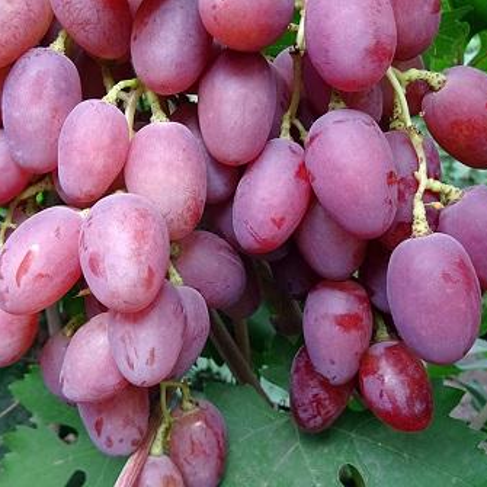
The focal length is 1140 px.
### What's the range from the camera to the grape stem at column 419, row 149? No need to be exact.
It's 10 in away.

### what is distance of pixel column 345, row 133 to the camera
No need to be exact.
It's roughly 10 in from the lens.

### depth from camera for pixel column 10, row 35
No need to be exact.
Approximately 11 in.

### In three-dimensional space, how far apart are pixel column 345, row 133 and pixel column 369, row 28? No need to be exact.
Looks like 1 in.

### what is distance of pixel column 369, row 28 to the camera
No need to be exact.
Estimated at 10 in.

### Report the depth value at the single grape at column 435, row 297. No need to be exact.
Approximately 10 in.

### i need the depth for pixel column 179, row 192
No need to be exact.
Maybe 10 in.

